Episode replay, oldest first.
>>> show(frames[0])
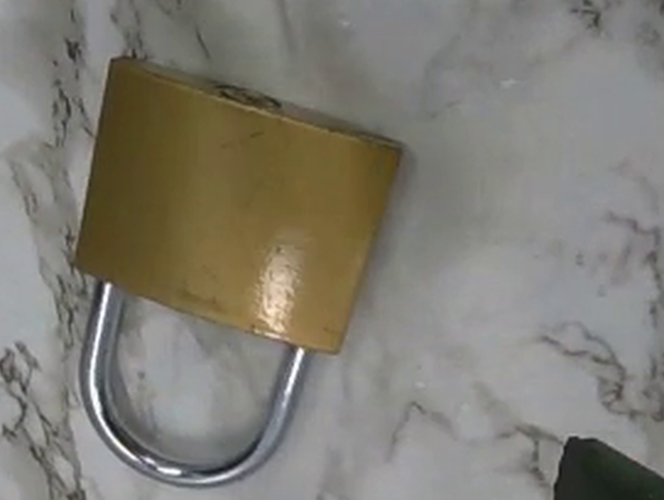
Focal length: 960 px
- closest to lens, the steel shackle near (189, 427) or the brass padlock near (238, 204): The brass padlock.
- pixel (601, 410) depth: 22.9 cm.
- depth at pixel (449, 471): 24.0 cm.
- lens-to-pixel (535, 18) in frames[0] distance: 21.0 cm.
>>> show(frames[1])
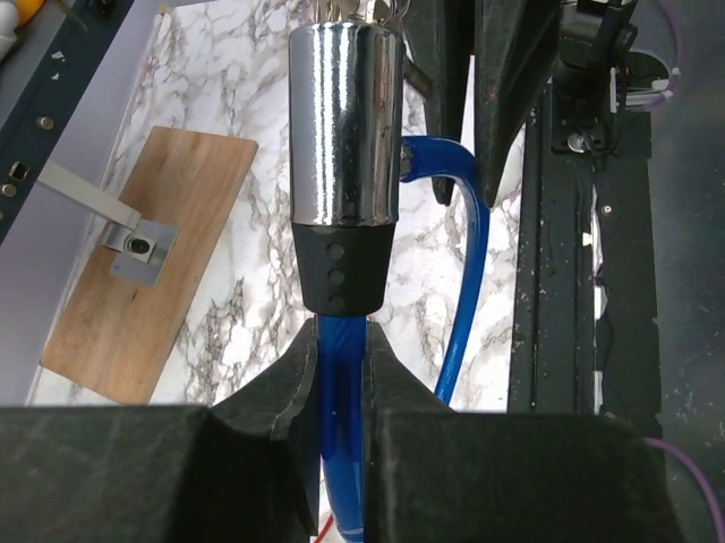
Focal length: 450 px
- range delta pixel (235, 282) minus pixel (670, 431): 20.2 cm.
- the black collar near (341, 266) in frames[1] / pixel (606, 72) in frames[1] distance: 59.1 cm.
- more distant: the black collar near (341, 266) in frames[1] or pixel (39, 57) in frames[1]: Pixel (39, 57) in frames[1].
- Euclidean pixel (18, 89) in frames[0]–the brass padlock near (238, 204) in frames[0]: 6.4 cm.
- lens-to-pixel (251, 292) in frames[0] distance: 21.7 cm.
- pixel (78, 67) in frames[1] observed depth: 41.0 cm.
